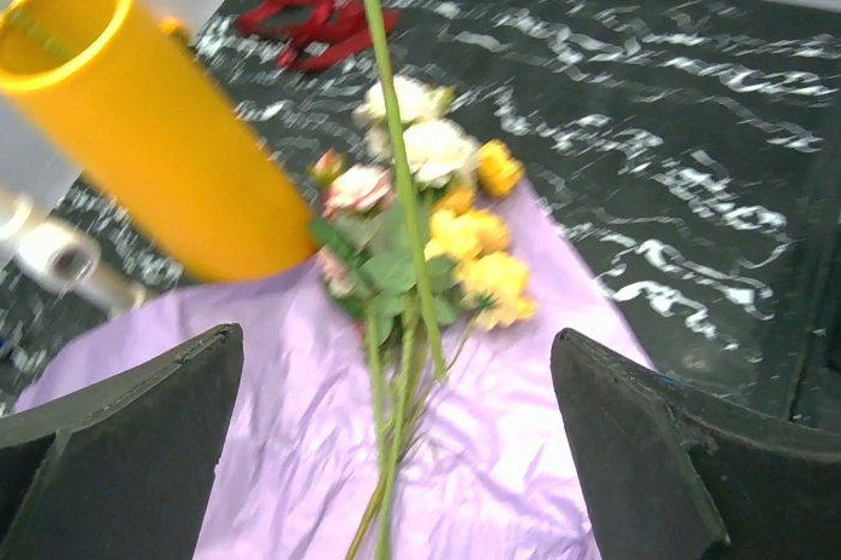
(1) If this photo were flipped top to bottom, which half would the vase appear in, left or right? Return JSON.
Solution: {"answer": "left"}
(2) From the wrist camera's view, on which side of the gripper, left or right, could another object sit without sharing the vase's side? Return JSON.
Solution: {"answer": "right"}
